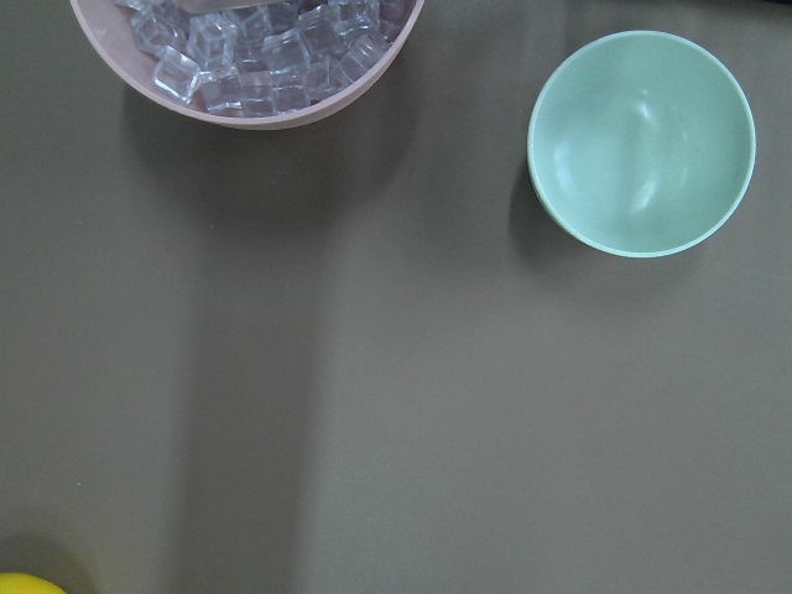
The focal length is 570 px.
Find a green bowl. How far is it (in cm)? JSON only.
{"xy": [641, 136], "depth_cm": 38.9}
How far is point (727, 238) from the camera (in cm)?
40.0
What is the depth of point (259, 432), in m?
0.40
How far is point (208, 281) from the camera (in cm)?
39.9
